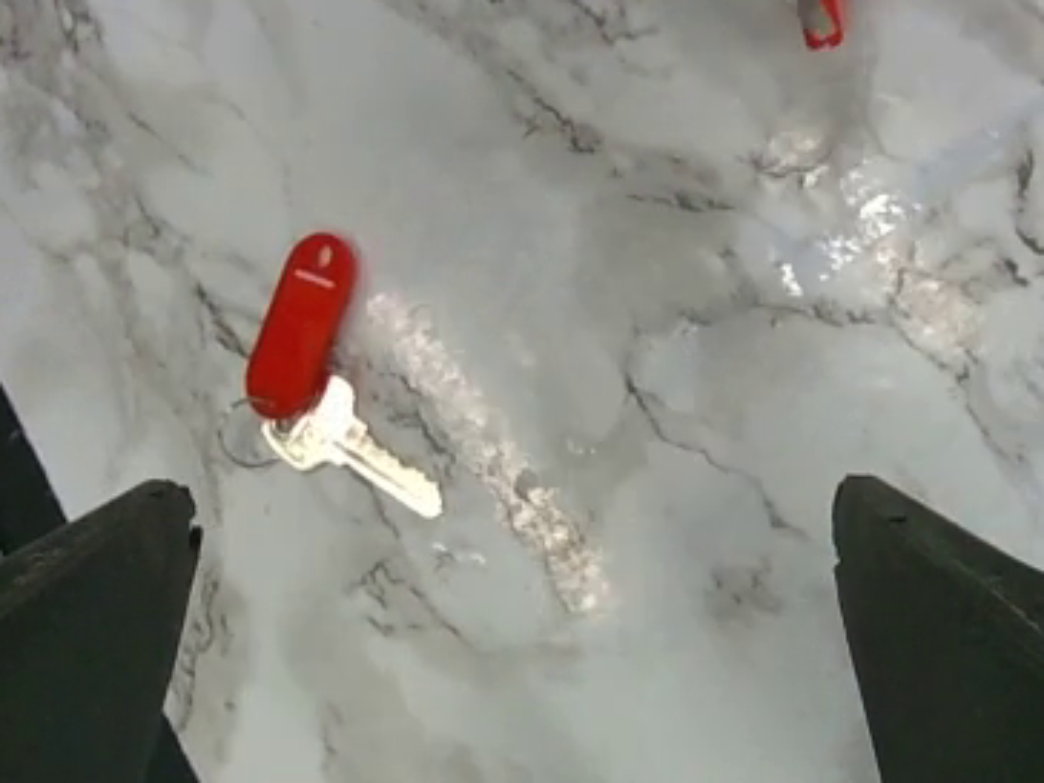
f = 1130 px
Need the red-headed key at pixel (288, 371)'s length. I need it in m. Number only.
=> 0.049
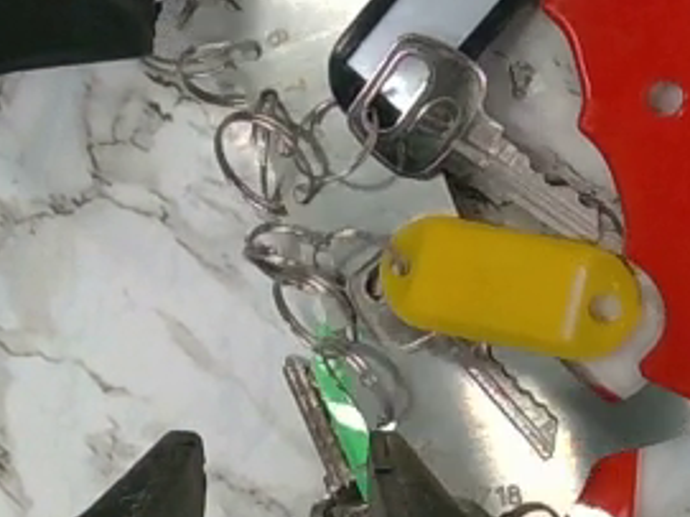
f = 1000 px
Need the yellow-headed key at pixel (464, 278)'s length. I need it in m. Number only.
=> 0.049
